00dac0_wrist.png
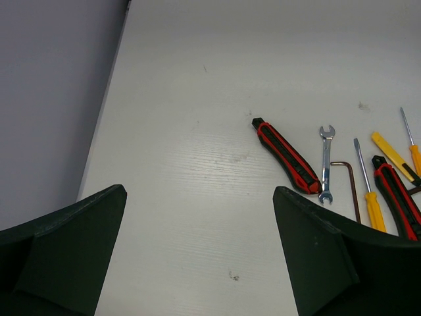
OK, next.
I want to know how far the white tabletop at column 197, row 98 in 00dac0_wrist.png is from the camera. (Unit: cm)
~48.6cm

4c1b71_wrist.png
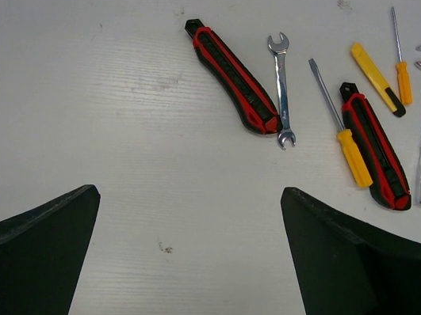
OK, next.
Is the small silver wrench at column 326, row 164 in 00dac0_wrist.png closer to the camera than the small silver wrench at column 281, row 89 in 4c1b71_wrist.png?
no

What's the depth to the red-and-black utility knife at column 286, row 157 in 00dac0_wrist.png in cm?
~41.2cm

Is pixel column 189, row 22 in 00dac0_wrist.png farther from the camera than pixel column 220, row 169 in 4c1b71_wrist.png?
yes

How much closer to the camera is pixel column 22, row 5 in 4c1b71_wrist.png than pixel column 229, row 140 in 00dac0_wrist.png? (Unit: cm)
10.6cm

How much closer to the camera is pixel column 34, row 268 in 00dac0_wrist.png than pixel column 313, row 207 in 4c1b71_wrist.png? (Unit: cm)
3.9cm

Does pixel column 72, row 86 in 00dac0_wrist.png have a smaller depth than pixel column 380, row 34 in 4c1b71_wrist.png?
no

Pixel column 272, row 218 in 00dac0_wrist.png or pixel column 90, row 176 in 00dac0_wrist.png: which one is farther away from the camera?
pixel column 90, row 176 in 00dac0_wrist.png

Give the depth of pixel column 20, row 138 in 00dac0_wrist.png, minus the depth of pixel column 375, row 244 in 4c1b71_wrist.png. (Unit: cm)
29.2cm

